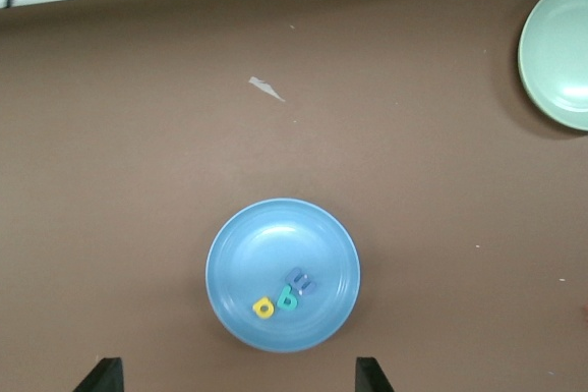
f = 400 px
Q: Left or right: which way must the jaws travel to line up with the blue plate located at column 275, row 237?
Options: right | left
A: right
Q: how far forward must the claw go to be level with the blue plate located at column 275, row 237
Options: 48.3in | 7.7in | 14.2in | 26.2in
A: 14.2in
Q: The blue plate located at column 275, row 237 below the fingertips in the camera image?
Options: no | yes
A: no
